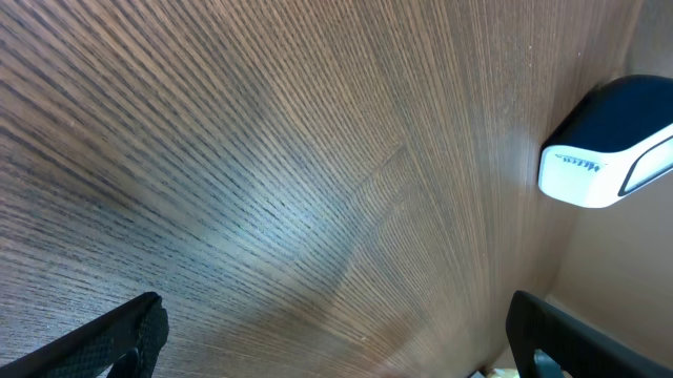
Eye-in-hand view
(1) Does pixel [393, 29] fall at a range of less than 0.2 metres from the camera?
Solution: yes
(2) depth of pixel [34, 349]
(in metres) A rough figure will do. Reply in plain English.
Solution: Relative to the camera, pixel [34, 349] sits at a depth of 0.10 metres.
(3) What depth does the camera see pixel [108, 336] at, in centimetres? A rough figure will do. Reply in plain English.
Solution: Pixel [108, 336] sits 7 centimetres from the camera.
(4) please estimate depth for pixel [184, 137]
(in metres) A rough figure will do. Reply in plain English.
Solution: In camera coordinates, pixel [184, 137] has a depth of 0.10 metres.
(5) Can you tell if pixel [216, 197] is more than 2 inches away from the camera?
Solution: yes
